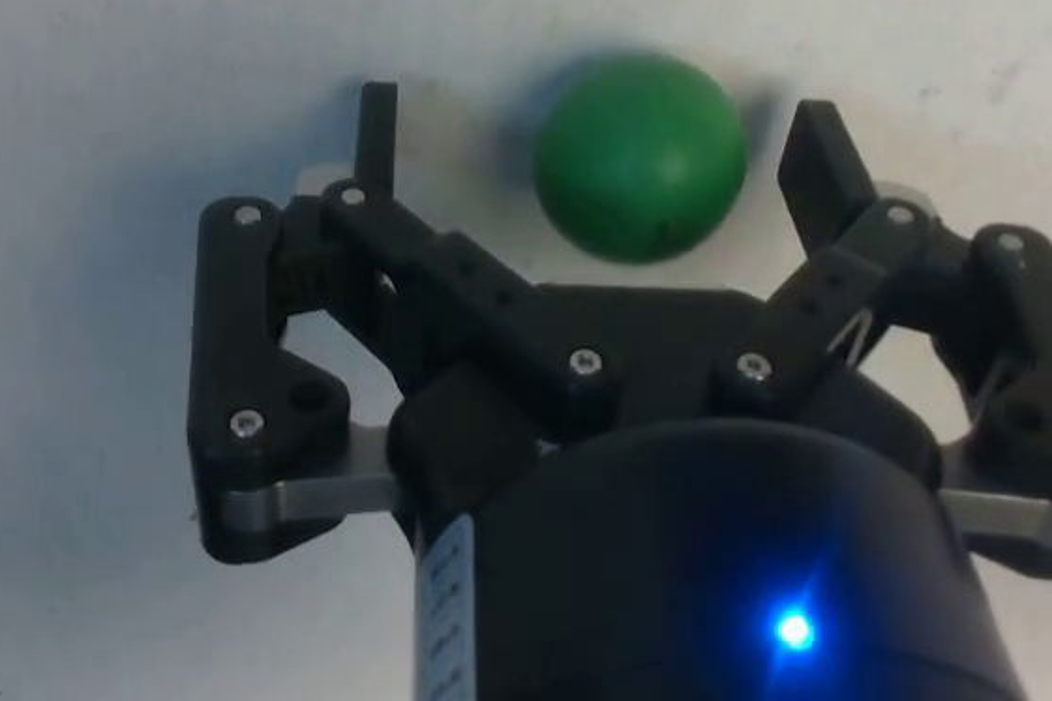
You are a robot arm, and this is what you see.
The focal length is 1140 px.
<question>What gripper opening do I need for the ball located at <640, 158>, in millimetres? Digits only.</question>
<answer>40</answer>
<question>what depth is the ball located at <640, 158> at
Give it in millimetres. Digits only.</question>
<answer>217</answer>
